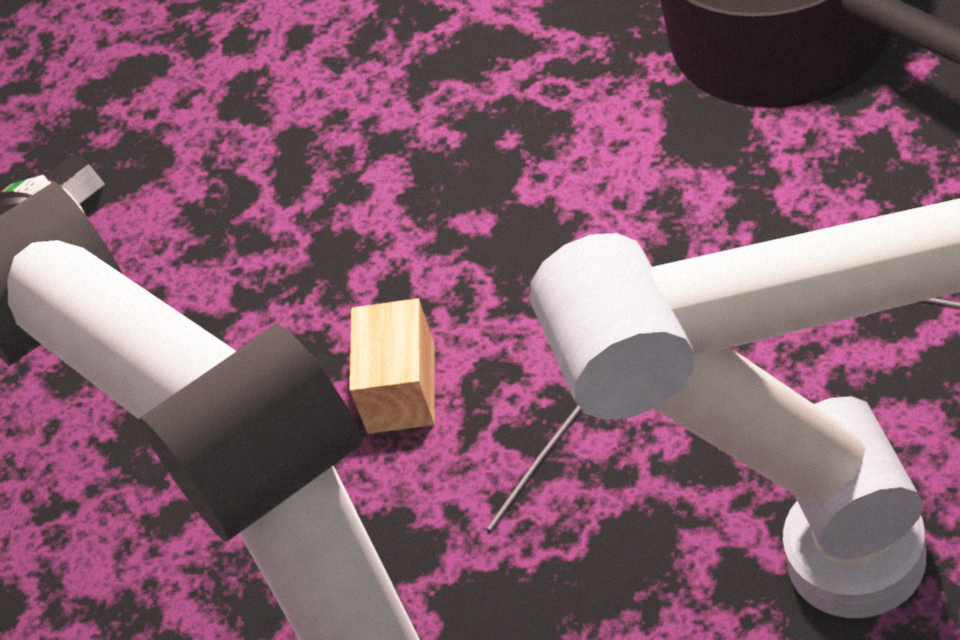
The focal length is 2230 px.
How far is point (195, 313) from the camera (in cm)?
158.7
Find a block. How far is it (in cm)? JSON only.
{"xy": [392, 366], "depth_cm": 145.7}
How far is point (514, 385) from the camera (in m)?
1.49
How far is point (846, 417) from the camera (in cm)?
127.7
